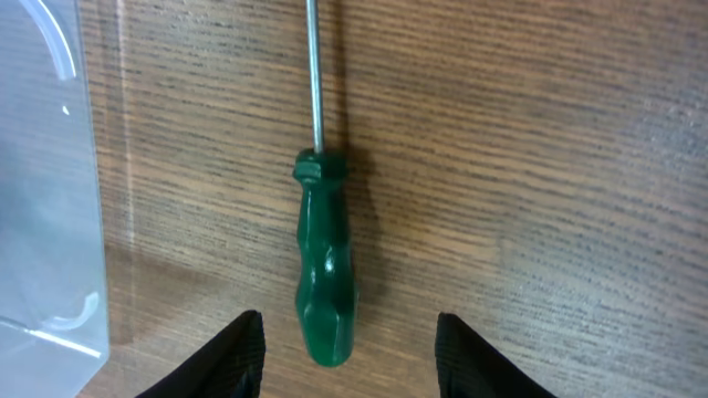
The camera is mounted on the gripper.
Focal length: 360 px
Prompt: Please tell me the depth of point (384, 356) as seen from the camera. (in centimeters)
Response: 13.2 cm

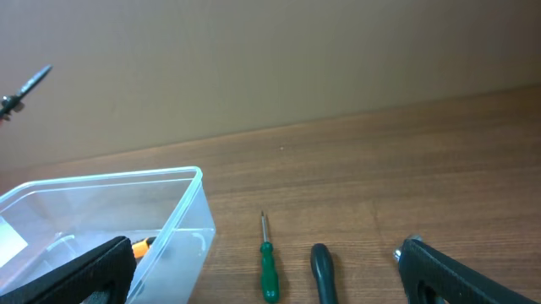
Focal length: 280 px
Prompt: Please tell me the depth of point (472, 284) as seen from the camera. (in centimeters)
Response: 6.3 cm

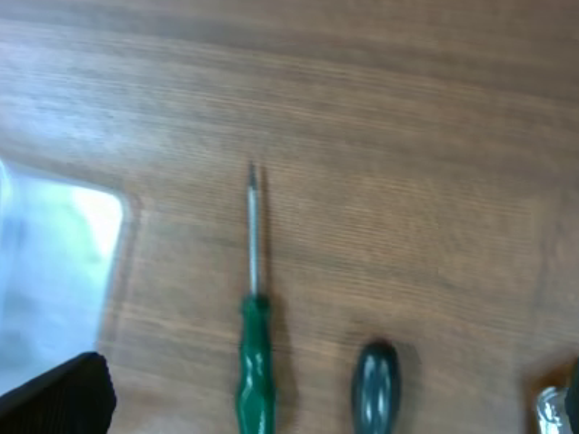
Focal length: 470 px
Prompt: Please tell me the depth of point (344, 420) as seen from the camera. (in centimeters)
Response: 22.9 cm

